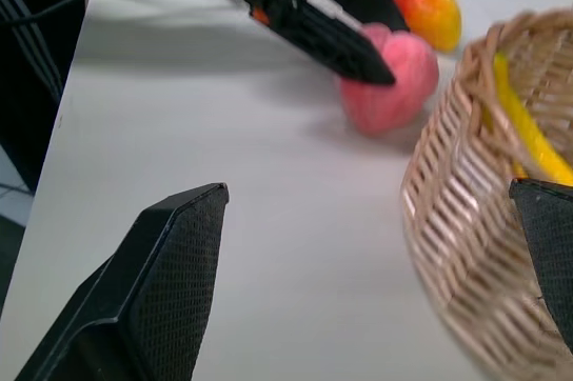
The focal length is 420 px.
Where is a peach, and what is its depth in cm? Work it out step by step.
Position in the image: (400, 77)
Endpoints: (365, 135), (410, 34)
Size in the image = √((410 − 365)² + (135 − 34)²) = 111 px
Actual size ≈ 7.0 cm
Depth = focal length × actual size ÷ size in the image = 420 × 7.0 ÷ 111 = 26.5 cm
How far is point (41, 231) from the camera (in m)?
0.20
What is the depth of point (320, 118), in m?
0.28
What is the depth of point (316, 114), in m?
0.29
